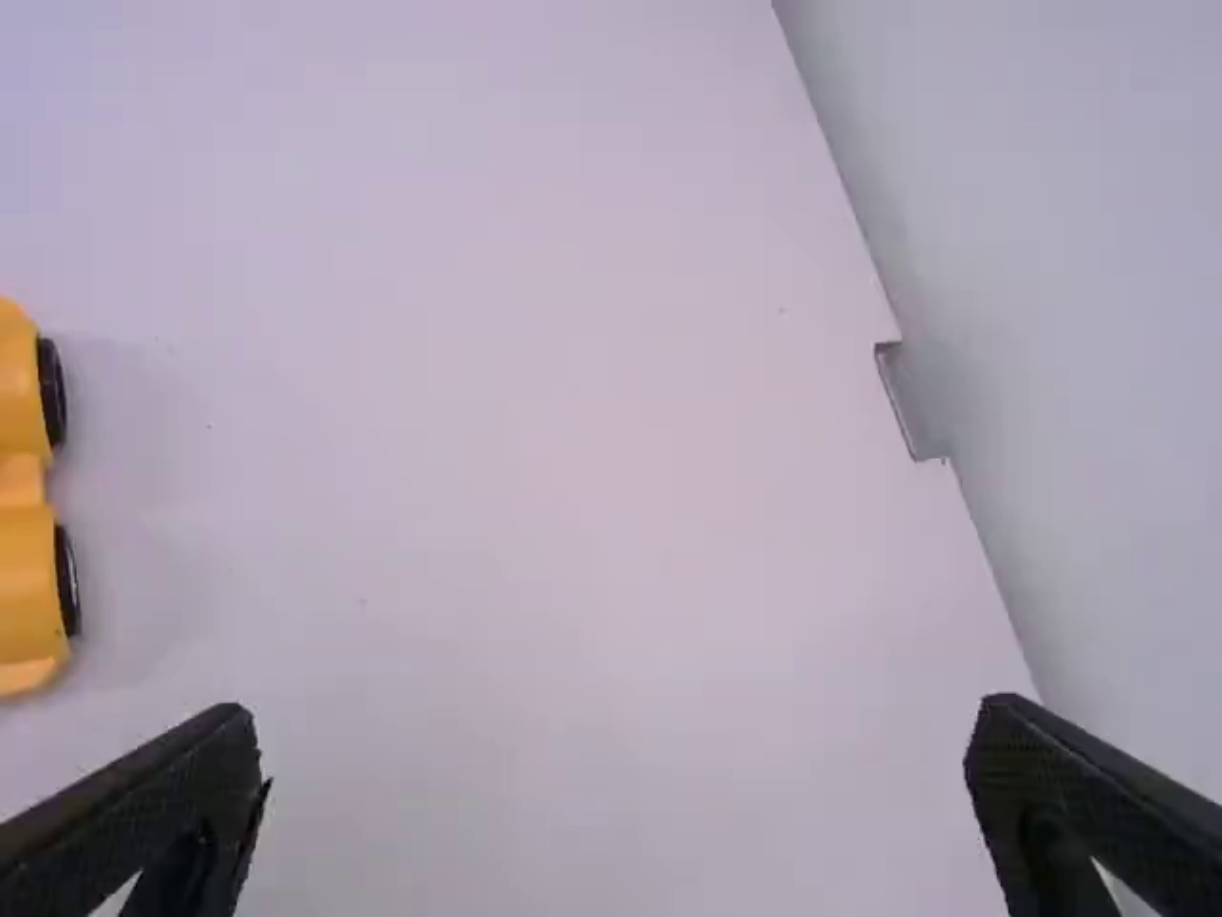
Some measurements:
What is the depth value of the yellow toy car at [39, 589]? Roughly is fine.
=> 16 centimetres
